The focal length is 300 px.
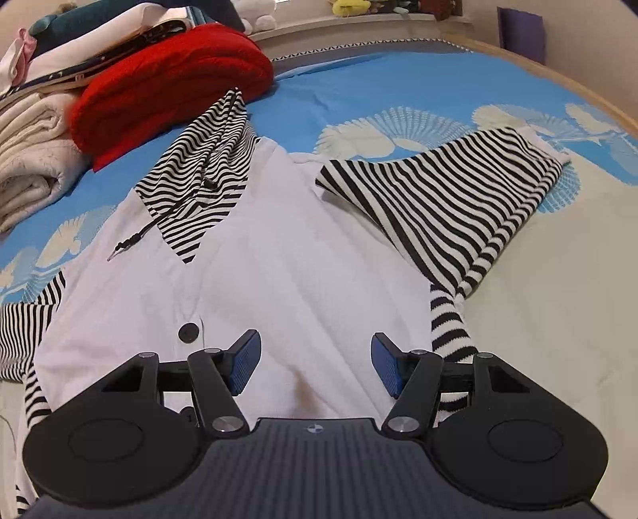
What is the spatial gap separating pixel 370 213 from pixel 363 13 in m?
1.177

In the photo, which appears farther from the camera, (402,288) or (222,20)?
(222,20)

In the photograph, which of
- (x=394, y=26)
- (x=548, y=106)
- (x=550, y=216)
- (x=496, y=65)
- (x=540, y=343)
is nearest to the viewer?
(x=540, y=343)

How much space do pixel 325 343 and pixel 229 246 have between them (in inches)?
5.81

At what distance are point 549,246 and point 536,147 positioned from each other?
0.661 feet

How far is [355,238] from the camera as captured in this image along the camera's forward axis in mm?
281

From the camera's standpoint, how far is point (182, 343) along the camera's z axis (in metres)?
0.243

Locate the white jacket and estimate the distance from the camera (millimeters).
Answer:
(279, 256), 276 millimeters

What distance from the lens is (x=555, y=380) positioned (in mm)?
162

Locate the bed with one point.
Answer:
(399,88)

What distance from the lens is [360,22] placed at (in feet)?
2.986

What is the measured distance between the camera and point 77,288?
31.4 centimetres

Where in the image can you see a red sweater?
(168,80)

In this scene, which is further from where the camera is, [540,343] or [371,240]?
[371,240]

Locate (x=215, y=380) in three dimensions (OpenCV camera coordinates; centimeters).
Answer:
(-2.8, 3.1, 7.5)

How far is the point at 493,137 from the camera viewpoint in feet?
1.117

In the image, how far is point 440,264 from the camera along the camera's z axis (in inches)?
9.65

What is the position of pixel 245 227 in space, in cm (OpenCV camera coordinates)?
(-7.7, -4.3, 31.4)

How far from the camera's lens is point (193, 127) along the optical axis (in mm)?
520

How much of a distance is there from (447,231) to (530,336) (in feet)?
0.420
